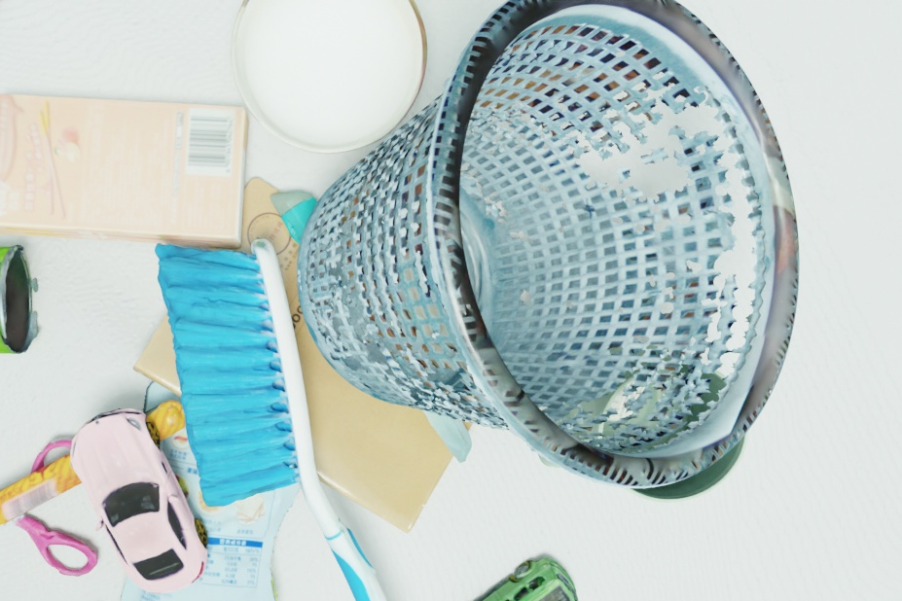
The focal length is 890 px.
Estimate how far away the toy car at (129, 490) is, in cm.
54.9
